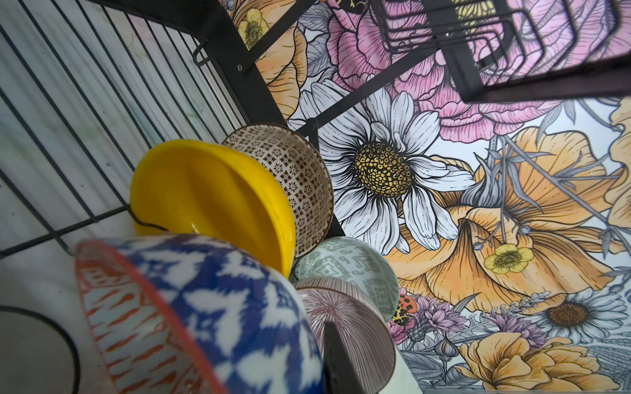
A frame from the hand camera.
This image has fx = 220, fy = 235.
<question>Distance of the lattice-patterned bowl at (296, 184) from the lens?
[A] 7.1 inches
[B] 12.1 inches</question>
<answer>[A]</answer>
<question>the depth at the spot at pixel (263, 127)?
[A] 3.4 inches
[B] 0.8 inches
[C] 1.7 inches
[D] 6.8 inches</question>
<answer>[D]</answer>
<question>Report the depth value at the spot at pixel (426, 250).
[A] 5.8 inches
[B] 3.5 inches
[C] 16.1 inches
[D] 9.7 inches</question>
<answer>[C]</answer>
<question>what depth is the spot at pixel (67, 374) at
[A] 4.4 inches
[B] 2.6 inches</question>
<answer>[A]</answer>
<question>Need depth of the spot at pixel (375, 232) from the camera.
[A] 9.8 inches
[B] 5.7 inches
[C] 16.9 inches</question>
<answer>[C]</answer>
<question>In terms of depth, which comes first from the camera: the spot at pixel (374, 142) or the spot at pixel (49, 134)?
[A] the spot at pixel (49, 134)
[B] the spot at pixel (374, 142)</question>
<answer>[A]</answer>
